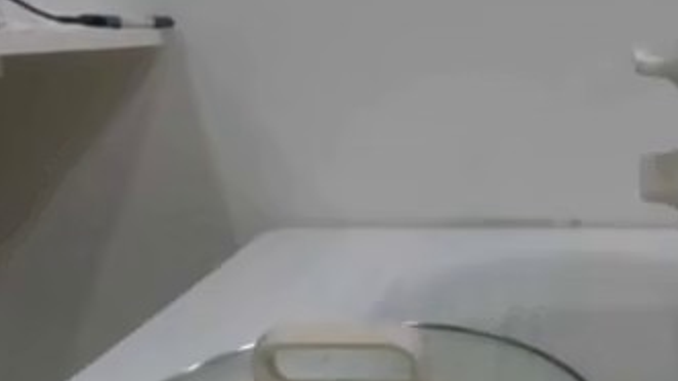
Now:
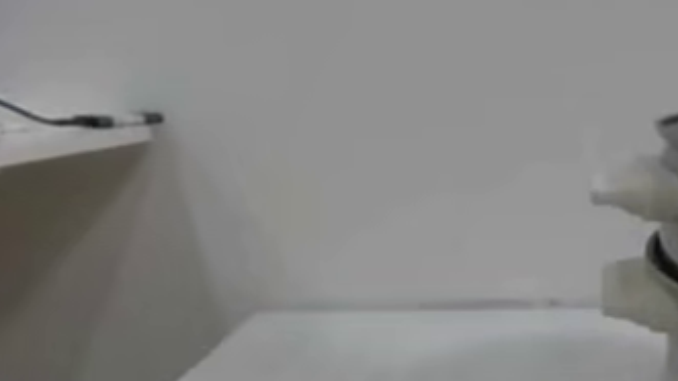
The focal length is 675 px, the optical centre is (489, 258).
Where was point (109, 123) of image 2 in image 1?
[117, 24]
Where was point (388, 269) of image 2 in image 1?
[405, 184]
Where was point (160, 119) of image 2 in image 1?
[170, 24]
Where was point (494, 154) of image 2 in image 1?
[518, 63]
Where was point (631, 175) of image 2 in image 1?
out of view
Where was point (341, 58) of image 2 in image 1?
out of view
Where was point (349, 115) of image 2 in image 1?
[366, 19]
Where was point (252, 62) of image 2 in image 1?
out of view
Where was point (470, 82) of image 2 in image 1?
out of view
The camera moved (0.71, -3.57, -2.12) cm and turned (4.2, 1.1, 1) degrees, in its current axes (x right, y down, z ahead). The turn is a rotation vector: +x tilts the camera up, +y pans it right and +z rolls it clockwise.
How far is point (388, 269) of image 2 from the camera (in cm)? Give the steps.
Match in image 1: (405, 184)
Lens distortion: small
Corrected for the turn = (405, 184) rotated by (-4.2, -1.1, -1) degrees = (391, 235)
Shift in y = 235 - 269 = -34 px
Pixels from centre = 235 - 258 = -23 px
Depth = (focal length · move down - pixels from centre · move ahead) / shift = (675 · (-3.57) - (-23) · (-2.12)) / (-34) = (-2409.75 - 48.76) / (-34) = -2458.51 / (-34) = 72.3 cm
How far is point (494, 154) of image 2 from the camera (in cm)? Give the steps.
Match in image 1: (518, 63)
Lens distortion: small
Corrected for the turn = (518, 63) rotated by (-4.2, -1.1, -1) degrees = (502, 115)
Shift in y = 115 - 154 = -39 px
Pixels from centre = 115 - 258 = -143 px
Depth = (focal length · move down - pixels from centre · move ahead) / shift = (675 · (-3.57) - (-143) · (-2.12)) / (-39) = (-2409.75 - 303.16) / (-39) = -2712.91 / (-39) = 69.6 cm
